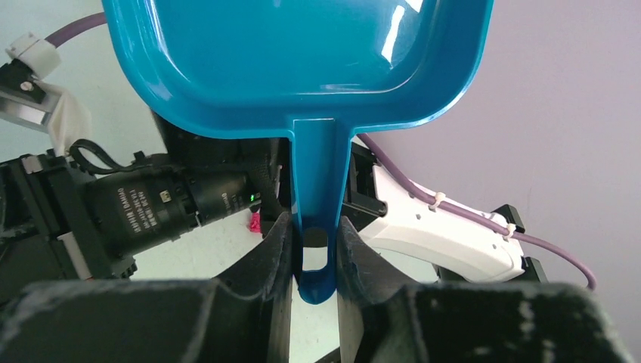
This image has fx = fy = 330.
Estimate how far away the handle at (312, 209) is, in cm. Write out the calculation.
Physical size ≈ 1.8 cm
Endpoints: (291, 208), (340, 212)
Size in pixels = √((340 - 291)² + (212 - 208)²) = 49 px
Distance = focal length · physical size / size in pixels = 330 · 1.8 / 49 = 12.1 cm
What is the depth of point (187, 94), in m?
0.112
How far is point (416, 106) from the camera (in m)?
0.120
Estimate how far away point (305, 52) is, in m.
0.118
